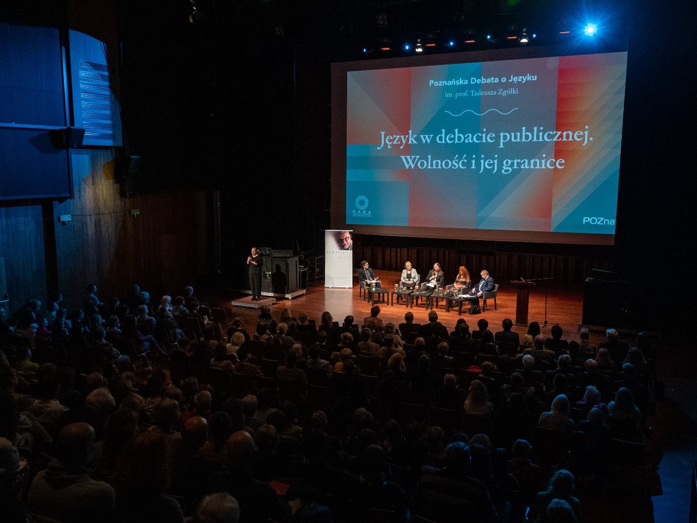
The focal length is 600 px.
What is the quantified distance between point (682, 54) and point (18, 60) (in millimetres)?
11524

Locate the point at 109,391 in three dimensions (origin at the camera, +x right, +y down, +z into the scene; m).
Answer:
(-1.99, 1.08, 4.95)

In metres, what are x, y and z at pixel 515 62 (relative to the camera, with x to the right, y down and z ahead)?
(3.70, -4.41, 13.41)

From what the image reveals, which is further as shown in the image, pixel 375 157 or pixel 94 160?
pixel 375 157

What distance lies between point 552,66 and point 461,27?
237 cm

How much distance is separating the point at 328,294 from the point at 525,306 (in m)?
4.85

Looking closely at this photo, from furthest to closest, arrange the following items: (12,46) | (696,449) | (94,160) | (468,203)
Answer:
1. (468,203)
2. (94,160)
3. (12,46)
4. (696,449)

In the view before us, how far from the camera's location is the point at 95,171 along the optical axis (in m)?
12.1

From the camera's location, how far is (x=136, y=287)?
1052 cm

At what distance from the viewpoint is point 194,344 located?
28.8 feet

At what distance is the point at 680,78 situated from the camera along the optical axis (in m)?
10.8

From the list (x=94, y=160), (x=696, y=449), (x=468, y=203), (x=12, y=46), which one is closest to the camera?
(x=696, y=449)

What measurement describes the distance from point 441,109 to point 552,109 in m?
2.45

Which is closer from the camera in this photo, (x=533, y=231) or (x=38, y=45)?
(x=38, y=45)

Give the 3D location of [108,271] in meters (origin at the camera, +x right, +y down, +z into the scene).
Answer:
(-5.07, 0.22, 12.55)

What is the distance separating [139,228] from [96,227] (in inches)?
49.4

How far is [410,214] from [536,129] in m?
3.52

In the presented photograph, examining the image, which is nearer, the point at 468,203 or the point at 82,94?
the point at 82,94

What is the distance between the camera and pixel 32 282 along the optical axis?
36.0 ft

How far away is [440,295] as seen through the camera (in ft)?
41.9

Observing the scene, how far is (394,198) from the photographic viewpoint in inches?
594

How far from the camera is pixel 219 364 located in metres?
6.41

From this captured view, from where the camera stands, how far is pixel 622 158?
11.1 metres
